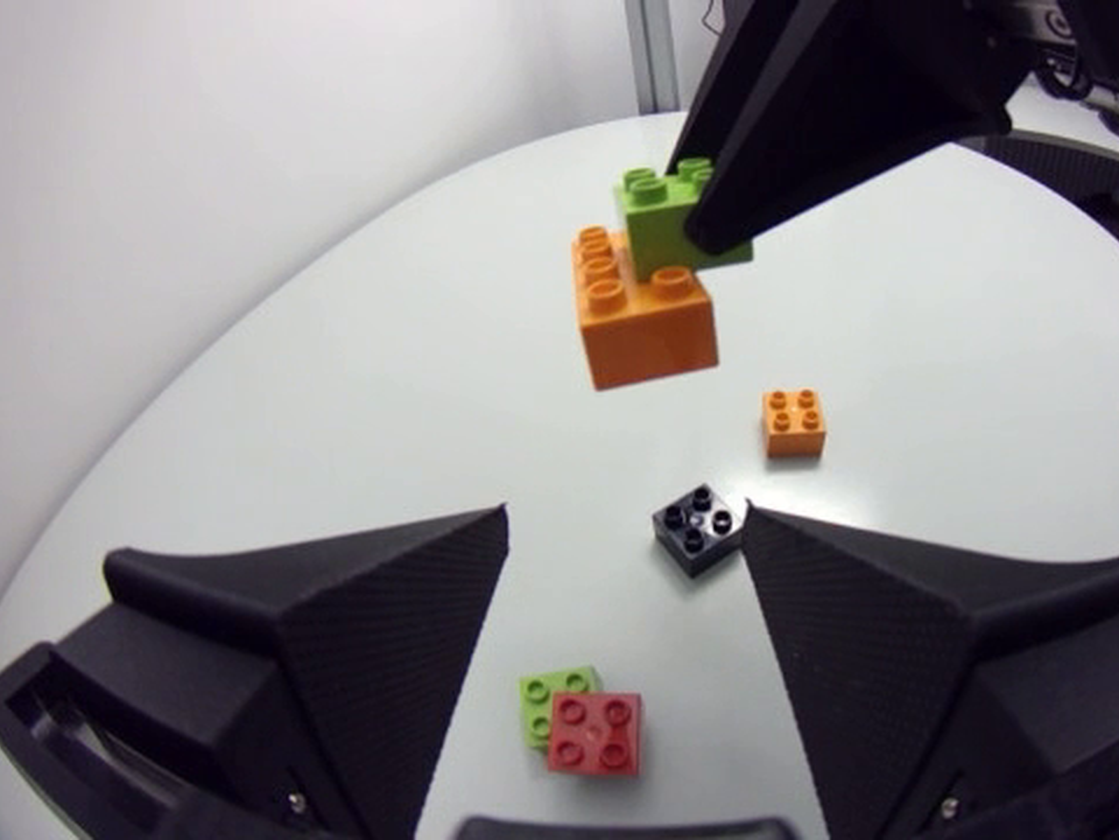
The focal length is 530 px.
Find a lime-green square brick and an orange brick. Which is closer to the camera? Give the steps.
Lime-green square brick: pixel (576, 680), depth ≈ 18.6 cm
Orange brick: pixel (649, 334), depth ≈ 12.2 cm
Comparison: 12.2 < 18.6
Closer to the camera: orange brick
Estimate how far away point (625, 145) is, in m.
0.694
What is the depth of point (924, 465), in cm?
25.6
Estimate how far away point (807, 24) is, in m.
0.085
